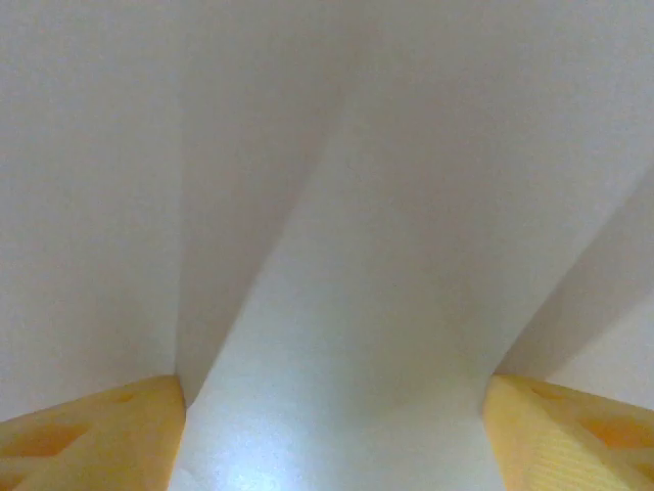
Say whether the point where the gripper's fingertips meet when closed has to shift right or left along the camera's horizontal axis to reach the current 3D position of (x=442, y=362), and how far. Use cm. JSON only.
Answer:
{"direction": "right", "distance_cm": 2.4}

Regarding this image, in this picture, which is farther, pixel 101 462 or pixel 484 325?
pixel 484 325

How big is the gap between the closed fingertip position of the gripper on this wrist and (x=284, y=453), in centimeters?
2.1

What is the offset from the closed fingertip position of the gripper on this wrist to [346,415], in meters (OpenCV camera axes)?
(0.003, 0.005, 0.001)

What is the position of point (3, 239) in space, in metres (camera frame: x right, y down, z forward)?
(-0.066, -0.001, 0.080)

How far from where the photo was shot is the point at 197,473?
102mm

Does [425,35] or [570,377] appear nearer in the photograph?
[425,35]

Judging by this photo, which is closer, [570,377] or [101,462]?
[101,462]

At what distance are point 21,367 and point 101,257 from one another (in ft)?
0.122

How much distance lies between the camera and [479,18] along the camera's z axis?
64mm

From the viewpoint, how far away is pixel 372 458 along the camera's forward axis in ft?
0.324

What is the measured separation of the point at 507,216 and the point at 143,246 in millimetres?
71

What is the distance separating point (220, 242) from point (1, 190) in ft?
0.141

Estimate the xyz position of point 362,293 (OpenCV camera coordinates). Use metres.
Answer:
(0.007, 0.010, 0.082)

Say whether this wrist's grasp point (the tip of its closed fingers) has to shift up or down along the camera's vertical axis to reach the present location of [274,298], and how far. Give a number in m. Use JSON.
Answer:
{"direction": "up", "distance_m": 0.024}

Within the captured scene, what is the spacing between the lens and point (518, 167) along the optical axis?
7.3cm

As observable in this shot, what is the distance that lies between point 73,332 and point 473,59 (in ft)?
0.320

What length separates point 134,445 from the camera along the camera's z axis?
7.2 cm

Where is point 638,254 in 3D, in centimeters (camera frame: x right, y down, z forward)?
(6.1, 0.2, 7.8)

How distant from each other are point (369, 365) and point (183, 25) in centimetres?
7.5

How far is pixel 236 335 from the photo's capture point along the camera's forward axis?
8.7cm

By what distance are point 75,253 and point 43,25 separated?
41mm

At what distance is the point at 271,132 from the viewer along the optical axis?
0.235 ft

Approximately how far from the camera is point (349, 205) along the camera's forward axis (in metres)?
0.076

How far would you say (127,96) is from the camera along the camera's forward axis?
0.070m
